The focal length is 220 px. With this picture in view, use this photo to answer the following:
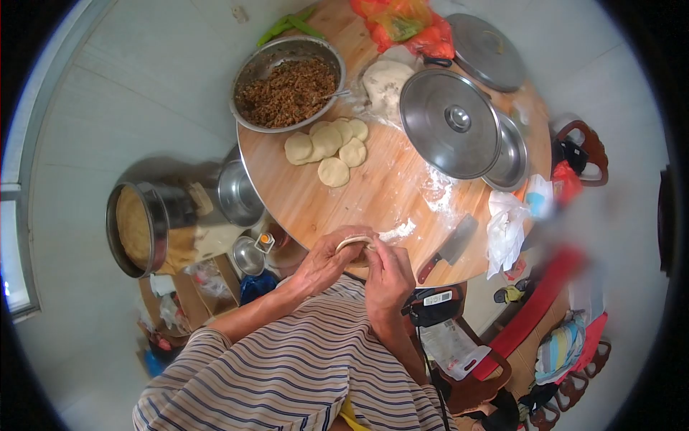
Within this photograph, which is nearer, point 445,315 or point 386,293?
point 386,293

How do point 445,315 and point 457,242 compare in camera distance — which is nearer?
point 457,242

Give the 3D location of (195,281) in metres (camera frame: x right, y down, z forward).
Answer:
(-1.027, 0.442, 1.321)

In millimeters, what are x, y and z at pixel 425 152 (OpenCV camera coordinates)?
(250, -190, 570)

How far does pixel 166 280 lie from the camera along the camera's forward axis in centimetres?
111.8

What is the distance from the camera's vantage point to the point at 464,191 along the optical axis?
0.647 m

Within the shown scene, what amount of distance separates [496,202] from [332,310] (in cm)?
64.4

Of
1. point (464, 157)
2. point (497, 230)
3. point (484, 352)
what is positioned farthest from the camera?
point (484, 352)

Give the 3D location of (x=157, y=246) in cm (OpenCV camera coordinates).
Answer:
(-64.9, 9.5, 60.1)

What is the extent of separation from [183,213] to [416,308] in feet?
3.730

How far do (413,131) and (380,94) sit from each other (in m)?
0.155

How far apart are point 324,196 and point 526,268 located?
5.556 feet

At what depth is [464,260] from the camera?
0.664 m

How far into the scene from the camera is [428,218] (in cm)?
66.0

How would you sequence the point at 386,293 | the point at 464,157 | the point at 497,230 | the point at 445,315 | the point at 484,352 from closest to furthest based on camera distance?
the point at 386,293 < the point at 464,157 < the point at 497,230 < the point at 484,352 < the point at 445,315

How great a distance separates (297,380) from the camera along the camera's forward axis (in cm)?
20.2

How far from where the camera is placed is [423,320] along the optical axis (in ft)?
3.100

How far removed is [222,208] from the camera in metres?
1.046

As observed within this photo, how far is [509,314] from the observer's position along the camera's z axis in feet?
4.172

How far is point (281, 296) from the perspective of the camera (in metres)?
0.312

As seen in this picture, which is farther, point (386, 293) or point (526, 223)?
point (526, 223)

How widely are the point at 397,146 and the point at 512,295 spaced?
5.357 ft

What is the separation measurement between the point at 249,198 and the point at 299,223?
25.19 inches
